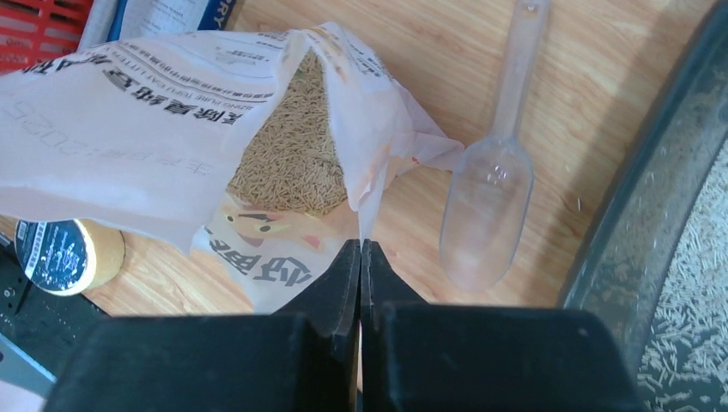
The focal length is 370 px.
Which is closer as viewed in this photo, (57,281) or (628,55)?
(628,55)

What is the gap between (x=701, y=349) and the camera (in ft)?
0.963

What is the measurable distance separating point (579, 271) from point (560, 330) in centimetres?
25.8

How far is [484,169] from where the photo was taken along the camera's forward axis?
318mm

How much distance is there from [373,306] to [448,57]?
28.3 centimetres

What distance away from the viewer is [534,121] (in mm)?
304

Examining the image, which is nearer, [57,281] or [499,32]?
[499,32]

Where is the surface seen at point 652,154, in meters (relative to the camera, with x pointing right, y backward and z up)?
(0.182, -0.227, 0.031)

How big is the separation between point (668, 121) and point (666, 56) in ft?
0.302

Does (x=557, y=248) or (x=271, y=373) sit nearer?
(x=271, y=373)

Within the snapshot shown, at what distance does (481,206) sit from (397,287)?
9.84 inches

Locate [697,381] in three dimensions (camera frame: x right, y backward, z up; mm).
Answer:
(274, -298, -144)

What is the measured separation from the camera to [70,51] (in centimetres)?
35.8

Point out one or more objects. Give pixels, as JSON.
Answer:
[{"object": "clear scoop", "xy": [489, 206]}, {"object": "open bag", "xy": [129, 112]}]

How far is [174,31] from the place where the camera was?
0.326 m

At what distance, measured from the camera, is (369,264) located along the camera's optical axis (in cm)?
11.2

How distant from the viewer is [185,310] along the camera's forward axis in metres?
0.410

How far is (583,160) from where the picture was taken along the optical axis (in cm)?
30.0
